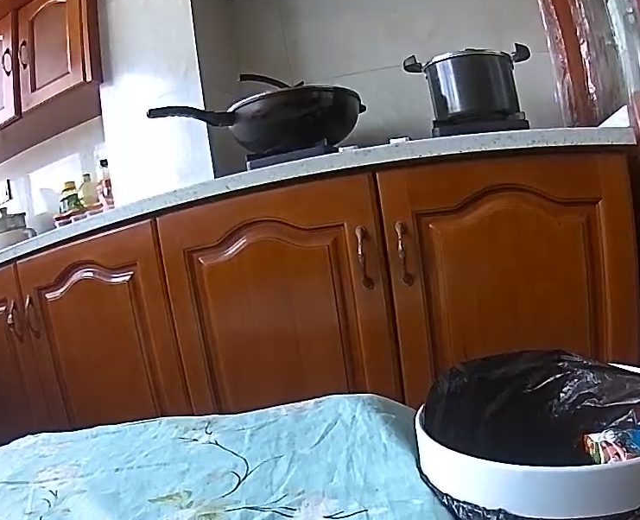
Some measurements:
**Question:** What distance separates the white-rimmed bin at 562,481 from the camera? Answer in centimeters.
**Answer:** 23.0 centimetres.

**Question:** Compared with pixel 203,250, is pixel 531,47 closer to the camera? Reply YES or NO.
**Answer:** NO.

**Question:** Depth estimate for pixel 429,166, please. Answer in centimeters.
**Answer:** 91.1 centimetres.

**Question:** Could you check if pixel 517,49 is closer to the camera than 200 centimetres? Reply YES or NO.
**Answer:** YES.

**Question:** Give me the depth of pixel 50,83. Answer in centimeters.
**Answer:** 145.5 centimetres.

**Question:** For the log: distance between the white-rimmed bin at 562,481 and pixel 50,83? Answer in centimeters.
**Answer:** 169.7 centimetres.

